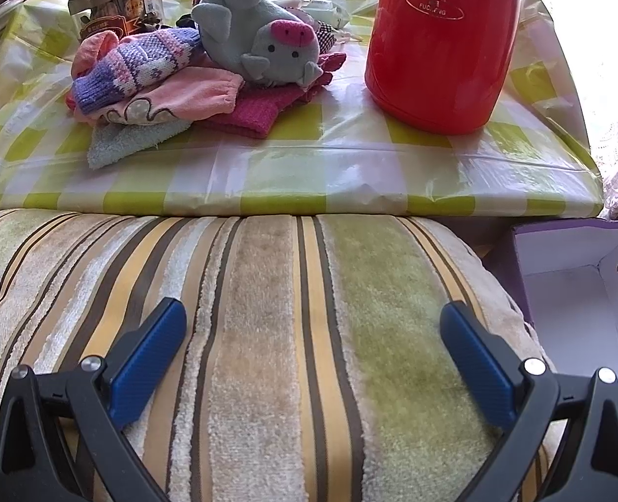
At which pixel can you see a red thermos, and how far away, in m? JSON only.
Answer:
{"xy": [445, 30], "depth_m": 0.157}

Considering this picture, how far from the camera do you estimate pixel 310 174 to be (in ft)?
0.682

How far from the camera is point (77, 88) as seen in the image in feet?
0.563

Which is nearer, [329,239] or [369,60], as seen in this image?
[329,239]

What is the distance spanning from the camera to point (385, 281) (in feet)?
0.415

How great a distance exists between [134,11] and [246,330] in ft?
1.312

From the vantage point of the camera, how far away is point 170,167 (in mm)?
210

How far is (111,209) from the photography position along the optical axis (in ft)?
0.634

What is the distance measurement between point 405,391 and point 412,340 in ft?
0.073

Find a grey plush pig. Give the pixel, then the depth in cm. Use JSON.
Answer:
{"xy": [259, 34], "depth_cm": 20.2}

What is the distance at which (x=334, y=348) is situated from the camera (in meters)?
0.100

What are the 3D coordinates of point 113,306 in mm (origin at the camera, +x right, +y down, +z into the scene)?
(-85, 27, 111)

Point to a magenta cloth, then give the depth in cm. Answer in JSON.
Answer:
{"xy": [255, 111], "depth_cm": 21.6}

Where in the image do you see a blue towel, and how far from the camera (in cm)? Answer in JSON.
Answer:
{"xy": [126, 142], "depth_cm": 20.2}

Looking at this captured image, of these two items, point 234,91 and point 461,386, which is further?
point 234,91

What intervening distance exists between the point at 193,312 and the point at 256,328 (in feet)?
0.090

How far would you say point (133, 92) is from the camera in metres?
0.190

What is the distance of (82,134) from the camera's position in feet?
0.779

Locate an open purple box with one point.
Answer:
[603, 314]

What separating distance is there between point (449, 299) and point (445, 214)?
0.344 ft

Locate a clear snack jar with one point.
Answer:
[116, 2]

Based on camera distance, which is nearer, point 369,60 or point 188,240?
point 188,240

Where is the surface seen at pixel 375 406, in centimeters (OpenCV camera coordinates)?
(2.0, 4.8, 8.1)
